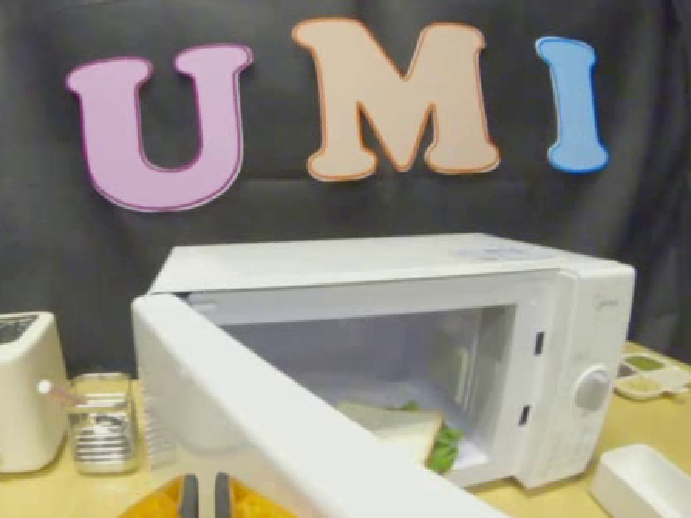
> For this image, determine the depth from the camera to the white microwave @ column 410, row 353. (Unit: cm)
66.9cm.
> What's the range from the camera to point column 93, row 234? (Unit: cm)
79.5cm.
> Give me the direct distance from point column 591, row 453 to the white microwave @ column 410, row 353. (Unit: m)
0.295m.
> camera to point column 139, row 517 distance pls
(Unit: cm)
10.5cm.
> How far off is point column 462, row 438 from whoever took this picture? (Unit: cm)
49.3cm.
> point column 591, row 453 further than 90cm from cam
No.
